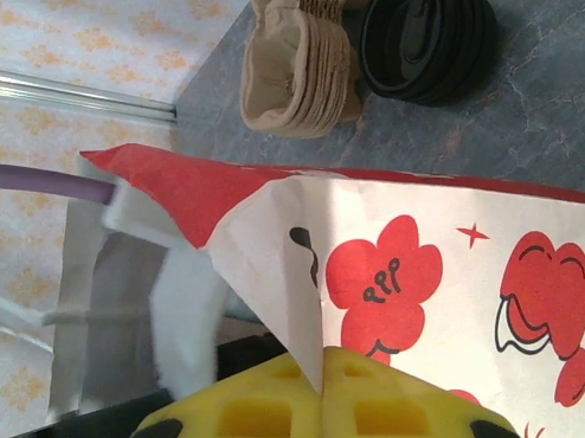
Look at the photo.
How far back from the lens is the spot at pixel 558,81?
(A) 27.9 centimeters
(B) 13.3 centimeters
(A) 27.9 centimeters
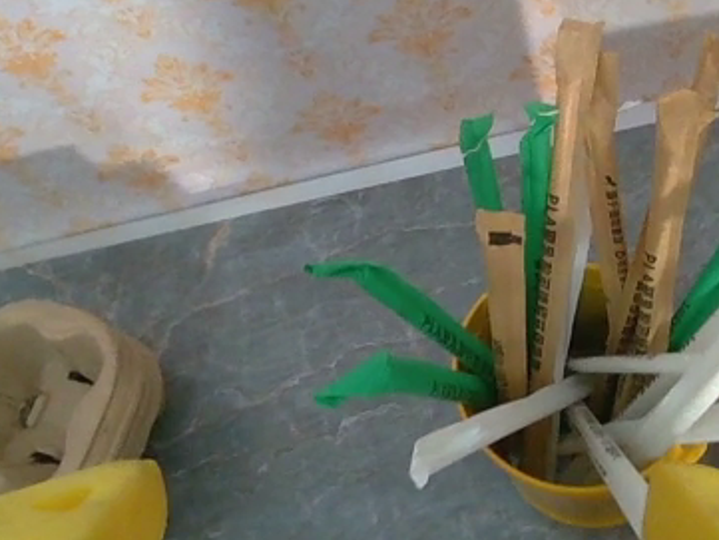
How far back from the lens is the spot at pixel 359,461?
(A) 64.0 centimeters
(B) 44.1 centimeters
(B) 44.1 centimeters
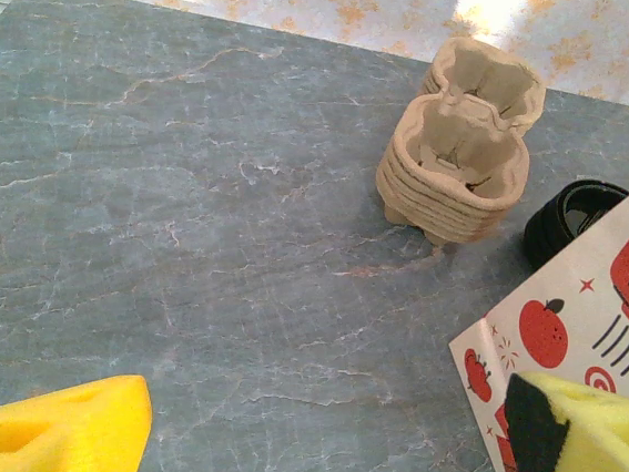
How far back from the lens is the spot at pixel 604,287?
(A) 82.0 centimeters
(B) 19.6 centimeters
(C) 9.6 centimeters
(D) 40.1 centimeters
(B) 19.6 centimeters
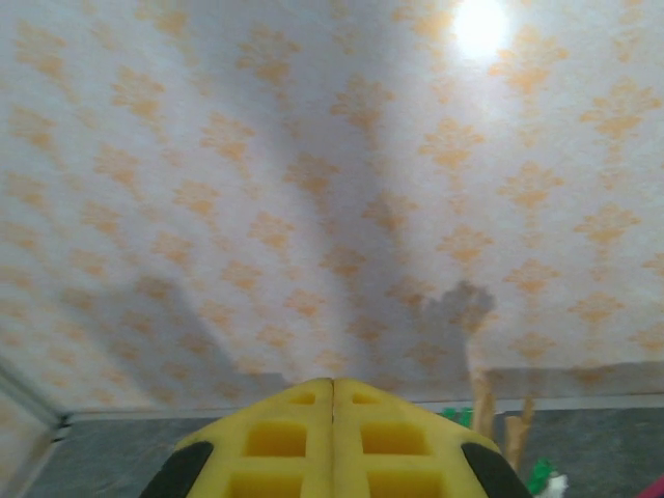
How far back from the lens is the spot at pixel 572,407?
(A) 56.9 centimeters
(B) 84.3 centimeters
(A) 56.9 centimeters
